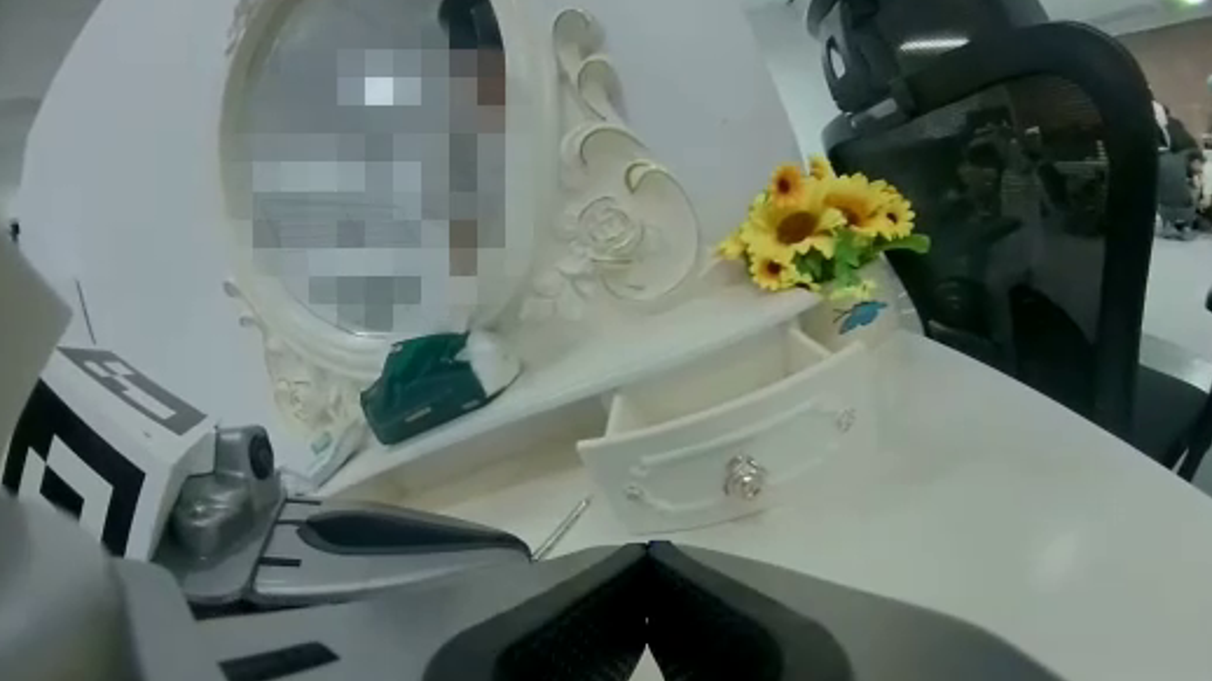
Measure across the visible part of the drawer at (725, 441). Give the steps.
True size ≈ 16.7 cm
Edges: (602, 489), (871, 385)
Size in pixels = √((871 - 602)² + (489 - 385)²) = 288 px
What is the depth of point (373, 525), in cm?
12.5
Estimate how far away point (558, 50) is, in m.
0.267
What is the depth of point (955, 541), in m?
0.126
